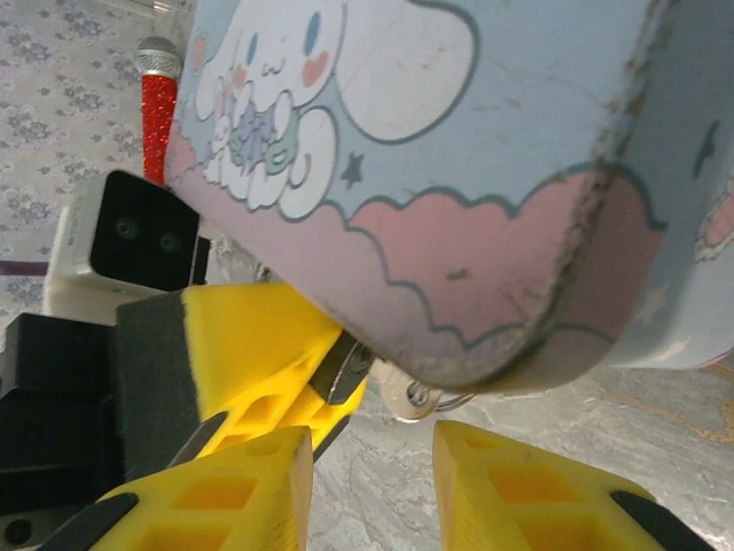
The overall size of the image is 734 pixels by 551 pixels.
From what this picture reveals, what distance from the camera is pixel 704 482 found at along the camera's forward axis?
0.10m

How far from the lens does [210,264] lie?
443mm

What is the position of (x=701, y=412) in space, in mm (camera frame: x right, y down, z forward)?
(79, 32, 105)

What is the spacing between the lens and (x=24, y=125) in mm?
628

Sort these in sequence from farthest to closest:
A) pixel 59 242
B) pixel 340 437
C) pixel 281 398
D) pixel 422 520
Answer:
pixel 340 437, pixel 422 520, pixel 59 242, pixel 281 398

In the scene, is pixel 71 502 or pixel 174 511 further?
pixel 71 502

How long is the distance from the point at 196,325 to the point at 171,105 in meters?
0.49

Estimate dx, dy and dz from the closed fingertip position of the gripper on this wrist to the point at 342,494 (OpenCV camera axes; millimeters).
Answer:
(-15, 82, 146)

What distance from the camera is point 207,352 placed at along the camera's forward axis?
0.338 feet

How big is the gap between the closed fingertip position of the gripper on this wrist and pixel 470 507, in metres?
0.03

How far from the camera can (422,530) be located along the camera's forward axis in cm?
18.6

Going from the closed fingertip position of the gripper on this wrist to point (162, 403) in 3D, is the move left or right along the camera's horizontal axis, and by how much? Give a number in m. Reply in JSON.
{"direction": "left", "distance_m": 0.050}

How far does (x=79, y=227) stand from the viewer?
0.509 ft

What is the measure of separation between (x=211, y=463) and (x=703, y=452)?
111mm

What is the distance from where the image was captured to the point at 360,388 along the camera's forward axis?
13.6 cm

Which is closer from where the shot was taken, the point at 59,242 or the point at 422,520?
the point at 59,242

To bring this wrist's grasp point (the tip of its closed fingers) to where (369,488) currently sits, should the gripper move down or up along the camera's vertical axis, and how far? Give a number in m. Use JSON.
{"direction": "down", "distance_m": 0.068}

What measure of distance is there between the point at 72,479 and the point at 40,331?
4.3cm

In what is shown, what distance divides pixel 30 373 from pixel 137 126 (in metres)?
0.71

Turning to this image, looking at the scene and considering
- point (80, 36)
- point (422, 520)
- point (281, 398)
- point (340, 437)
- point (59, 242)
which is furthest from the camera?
point (80, 36)

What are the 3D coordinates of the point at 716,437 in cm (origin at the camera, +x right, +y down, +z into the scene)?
(8.1, 3.8, 10.3)

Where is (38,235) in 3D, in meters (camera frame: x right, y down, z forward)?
(-0.467, -0.057, 0.627)

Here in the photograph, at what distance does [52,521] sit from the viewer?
0.12 metres

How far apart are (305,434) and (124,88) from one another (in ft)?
2.61

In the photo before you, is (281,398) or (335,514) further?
(335,514)

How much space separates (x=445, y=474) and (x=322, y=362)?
0.156 ft

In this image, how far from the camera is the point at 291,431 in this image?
0.09m
